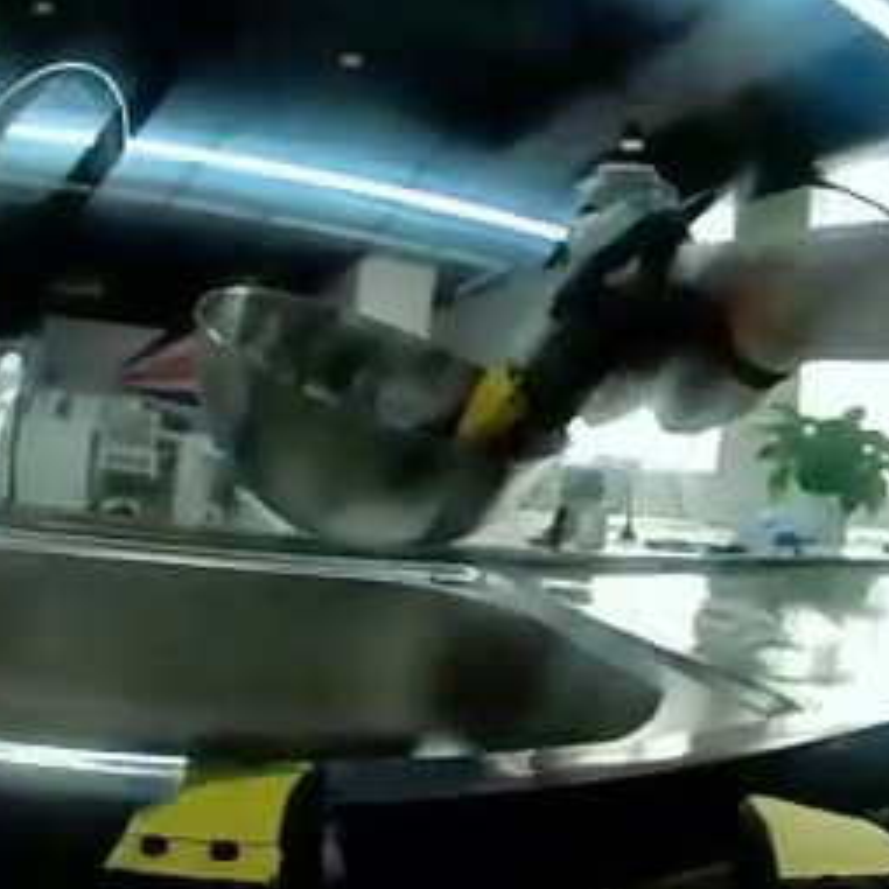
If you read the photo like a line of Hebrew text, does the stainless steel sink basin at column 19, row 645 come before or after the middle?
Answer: after
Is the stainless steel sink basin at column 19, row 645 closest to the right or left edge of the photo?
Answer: left
